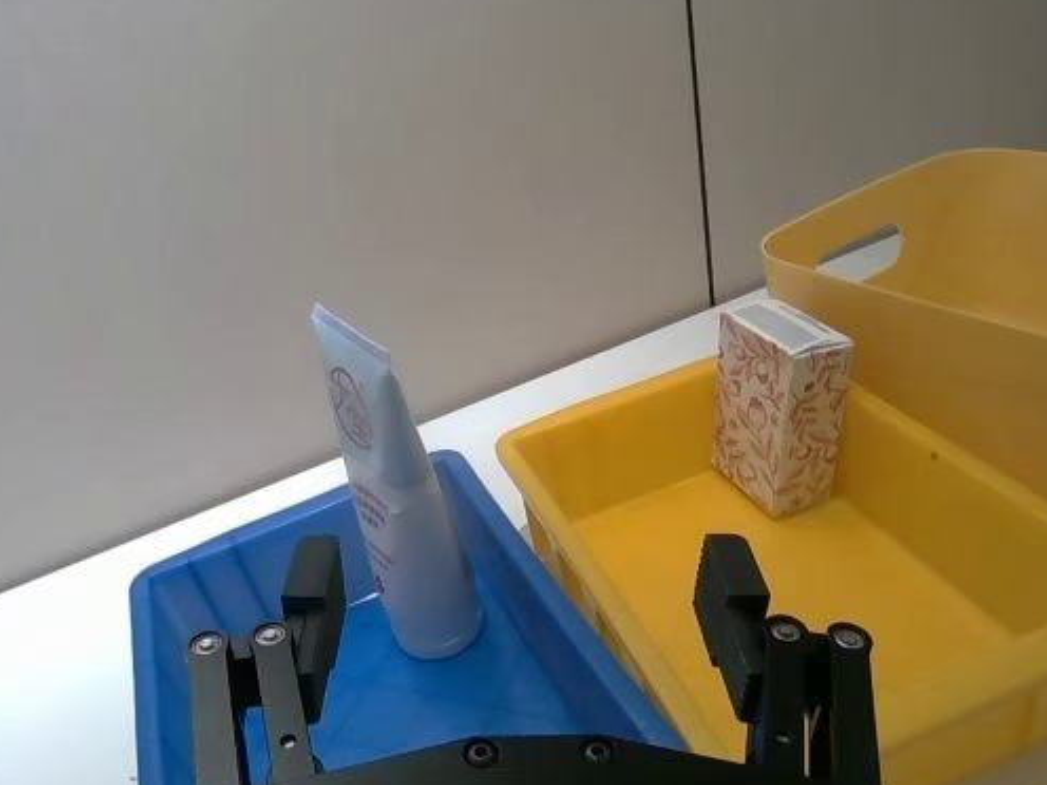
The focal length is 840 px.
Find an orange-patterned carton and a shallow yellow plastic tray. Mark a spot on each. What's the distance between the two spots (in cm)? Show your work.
Orange-patterned carton: at (784, 364), depth ≈ 36.7 cm
Shallow yellow plastic tray: at (995, 606), depth ≈ 34.4 cm
Difference in the image plane ≈ 13.1 cm
Depth difference = 36.7 - 34.4 = 2.3 cm
Distance = √(difference in the image plane² + depth difference²) = √(13.1² + 2.3²) = 13.3 cm
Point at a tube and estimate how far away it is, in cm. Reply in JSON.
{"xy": [423, 581], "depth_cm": 33.8}
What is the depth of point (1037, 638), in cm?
27.0
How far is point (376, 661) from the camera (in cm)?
38.3
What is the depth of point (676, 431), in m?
0.44
